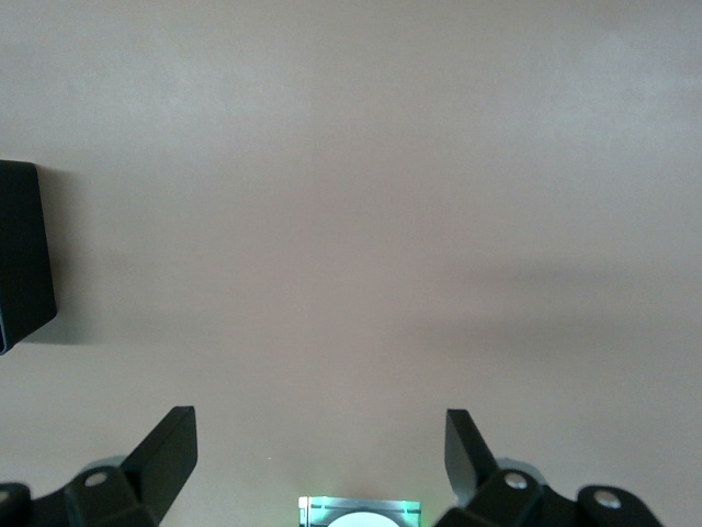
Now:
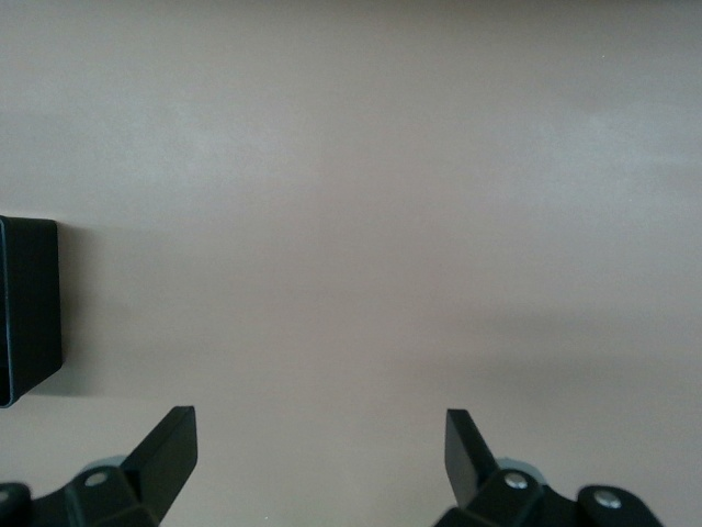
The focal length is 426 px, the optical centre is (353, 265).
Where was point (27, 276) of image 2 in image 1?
[8, 221]
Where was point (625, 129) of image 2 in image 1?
[648, 46]
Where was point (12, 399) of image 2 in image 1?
[6, 347]
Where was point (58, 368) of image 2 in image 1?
[52, 317]
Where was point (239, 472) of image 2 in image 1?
[240, 416]
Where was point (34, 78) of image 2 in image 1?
out of view
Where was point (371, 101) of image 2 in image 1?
[366, 21]
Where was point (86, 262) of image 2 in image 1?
[70, 208]
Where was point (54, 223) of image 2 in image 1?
[33, 166]
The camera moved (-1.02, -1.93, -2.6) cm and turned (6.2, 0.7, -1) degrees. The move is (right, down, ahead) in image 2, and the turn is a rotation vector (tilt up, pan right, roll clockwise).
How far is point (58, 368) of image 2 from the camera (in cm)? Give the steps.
In image 1: (52, 317)
Lens distortion: small
Corrected for the turn = (52, 317) rotated by (-6.2, -0.7, 1) degrees = (37, 360)
Parallax in x = 37 - 58 = -21 px
Pixels from centre = 37 - 353 = -316 px
Depth = (focal length * move right - pixels from centre * move ahead) / parallax = (426 * (-1.02) - (-316) * (-2.6)) / (-21) = (-434.52 - 821.6) / (-21) = -1256.12 / (-21) = 59.8 cm
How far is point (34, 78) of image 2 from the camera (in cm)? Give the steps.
In image 1: out of view, so can't triangulate
Depth by eye ~ 57.0 cm
